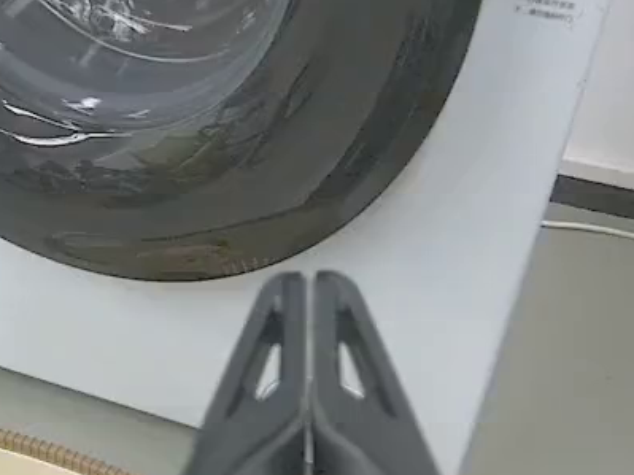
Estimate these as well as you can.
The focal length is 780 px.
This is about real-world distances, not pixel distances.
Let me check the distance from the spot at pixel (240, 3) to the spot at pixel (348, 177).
About 14.0 cm
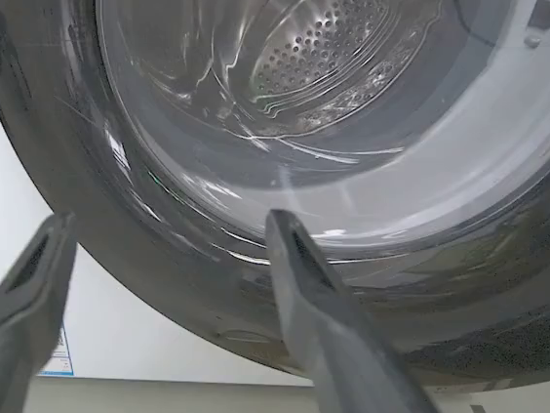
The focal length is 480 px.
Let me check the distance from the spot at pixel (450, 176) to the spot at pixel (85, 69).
About 33.8 cm
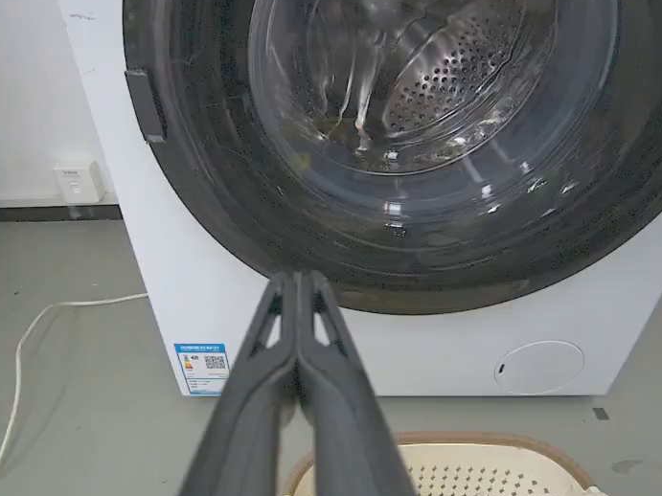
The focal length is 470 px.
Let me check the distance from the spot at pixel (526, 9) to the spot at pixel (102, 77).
About 38.0 cm
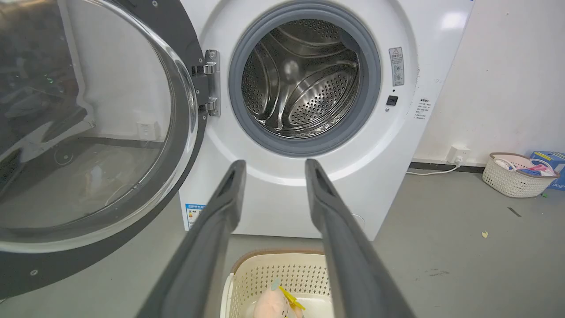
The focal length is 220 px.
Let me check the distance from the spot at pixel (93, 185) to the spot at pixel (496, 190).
About 160.8 cm
